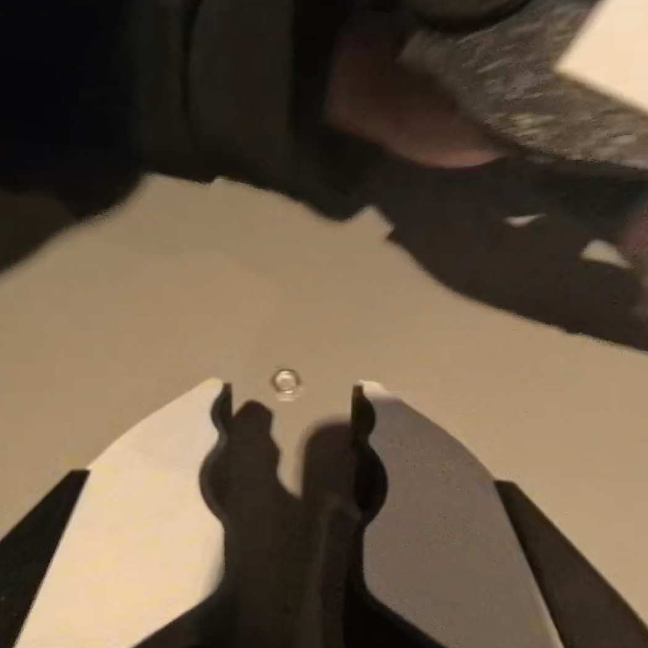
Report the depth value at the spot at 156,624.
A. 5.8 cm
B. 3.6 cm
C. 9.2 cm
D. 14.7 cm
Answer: A.
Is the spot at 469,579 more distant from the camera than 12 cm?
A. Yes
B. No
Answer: B.
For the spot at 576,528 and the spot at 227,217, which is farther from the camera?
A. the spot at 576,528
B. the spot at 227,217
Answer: B.
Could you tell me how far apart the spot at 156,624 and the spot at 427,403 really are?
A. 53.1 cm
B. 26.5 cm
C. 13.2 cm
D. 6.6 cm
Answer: C.
